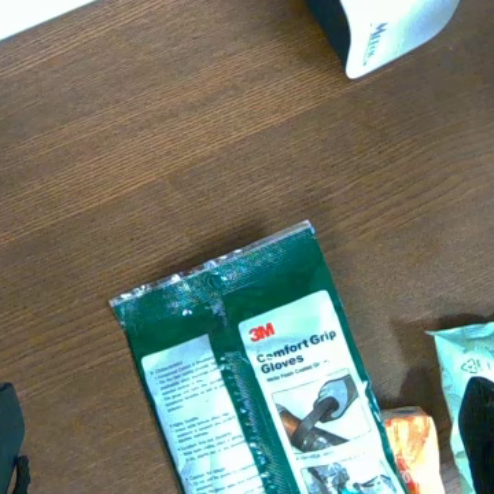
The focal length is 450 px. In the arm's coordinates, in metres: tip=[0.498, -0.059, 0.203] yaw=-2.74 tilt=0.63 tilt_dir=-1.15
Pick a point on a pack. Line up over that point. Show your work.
Pack: at (260, 393)
Spot straight below the gripper: (247, 352)
Error right in the image ≈ 0.007 m
Error up in the image ≈ -0.024 m
Image right, in the arm's axes = (cos(yaw), sin(yaw)) = (cos(-2.74), sin(-2.74)) = (-0.920, -0.391)
Image up, in the arm's axes = (-sin(yaw), cos(yaw)) = (0.391, -0.920)
Move = error right * image right + error up * image up = 0.007 * (-0.920, -0.391) + (-0.024) * (0.391, -0.920) = (-0.016, 0.019) m
Target = tip + move = (0.498, -0.059) + (-0.016, 0.019) = (0.482, -0.040) m
Distance to move = sqrt((-0.016)^2 + 0.019^2) = 0.025 m
Already lined up (within 0.02 m)? 0.025 >= 0.02, so no
